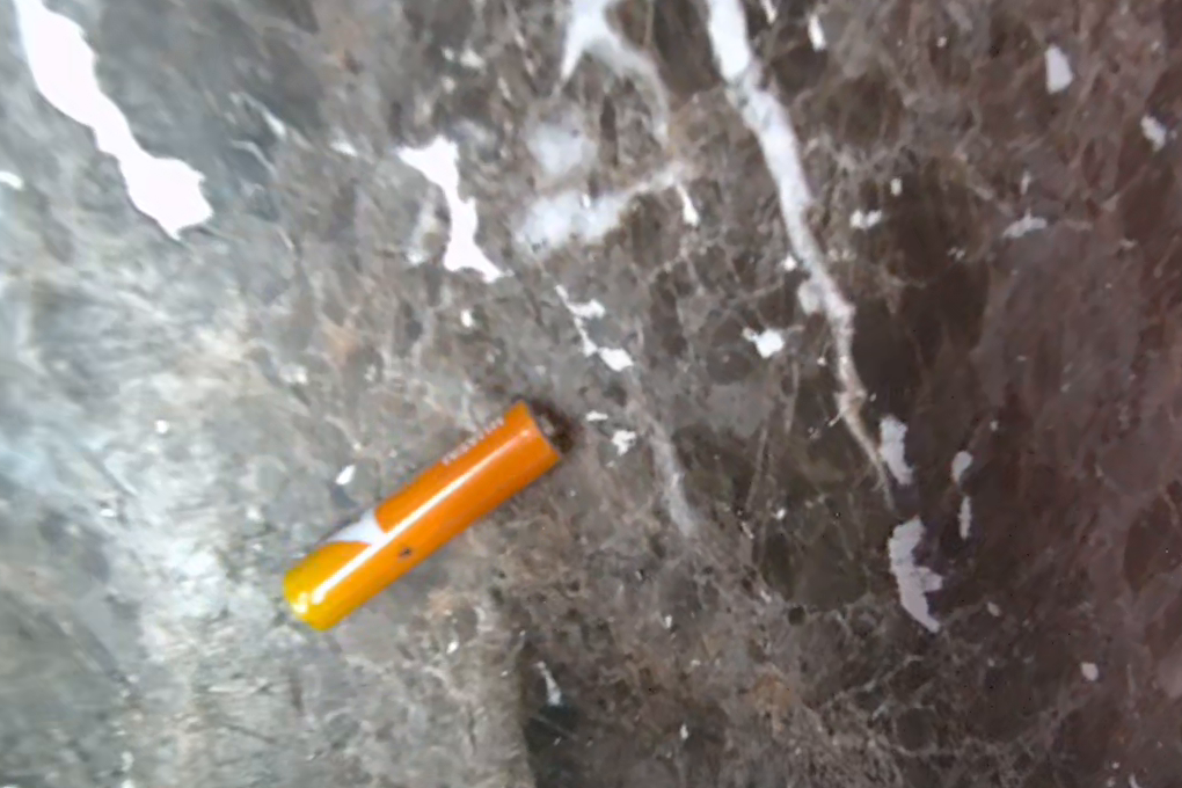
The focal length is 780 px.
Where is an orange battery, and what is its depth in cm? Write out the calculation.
Location: (498, 464)
Edges: (292, 610), (543, 429)
Size in the image = sqrt((543 - 292)**2 + (610 - 429)**2) = 309 px
Real size ~ 4.3 cm
Depth = focal length * real size / size in the image = 780 * 4.3 / 309 = 10.9 cm
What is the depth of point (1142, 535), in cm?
14.6
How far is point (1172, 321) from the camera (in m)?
0.14
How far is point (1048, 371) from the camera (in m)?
0.13
